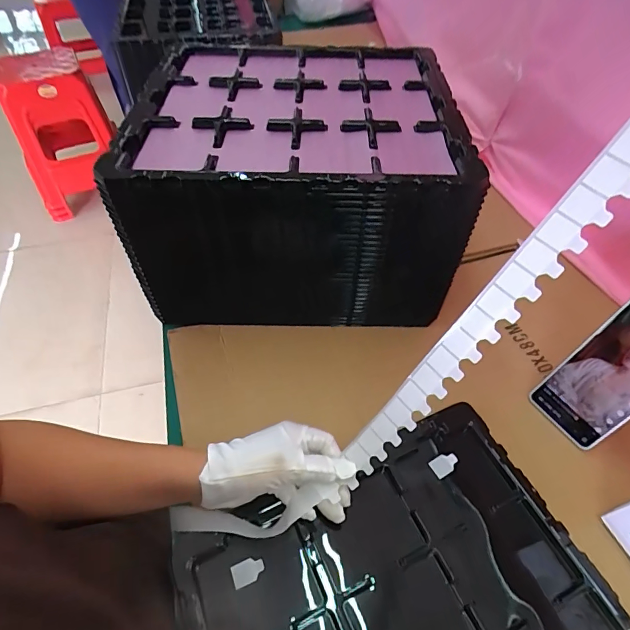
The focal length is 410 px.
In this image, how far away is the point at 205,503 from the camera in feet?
1.174

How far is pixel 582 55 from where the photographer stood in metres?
0.594

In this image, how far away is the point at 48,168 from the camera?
1417mm

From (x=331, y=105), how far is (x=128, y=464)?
0.431 meters

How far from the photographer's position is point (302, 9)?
1.174 metres

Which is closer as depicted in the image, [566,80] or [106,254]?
[566,80]

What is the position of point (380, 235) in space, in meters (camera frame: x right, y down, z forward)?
(0.068, -0.081, 0.420)

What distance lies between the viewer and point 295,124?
0.440 metres

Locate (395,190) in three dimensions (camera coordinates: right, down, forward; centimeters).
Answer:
(7.4, -11.5, 37.7)

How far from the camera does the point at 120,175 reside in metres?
0.368

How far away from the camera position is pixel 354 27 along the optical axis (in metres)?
1.109

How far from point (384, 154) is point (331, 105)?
11.0 cm

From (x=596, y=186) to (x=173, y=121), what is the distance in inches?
15.43

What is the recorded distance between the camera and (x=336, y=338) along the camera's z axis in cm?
53.2

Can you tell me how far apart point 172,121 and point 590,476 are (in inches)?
22.43

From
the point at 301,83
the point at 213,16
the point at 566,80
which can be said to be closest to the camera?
the point at 301,83

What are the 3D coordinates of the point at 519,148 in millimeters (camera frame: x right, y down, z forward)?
(360, -293, 722)

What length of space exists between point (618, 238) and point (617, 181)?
1.003ft

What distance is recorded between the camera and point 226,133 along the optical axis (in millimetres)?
430

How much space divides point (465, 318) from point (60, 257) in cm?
167.0

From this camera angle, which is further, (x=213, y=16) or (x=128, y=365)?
(x=128, y=365)

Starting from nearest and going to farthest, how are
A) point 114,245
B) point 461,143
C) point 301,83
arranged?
point 461,143 → point 301,83 → point 114,245
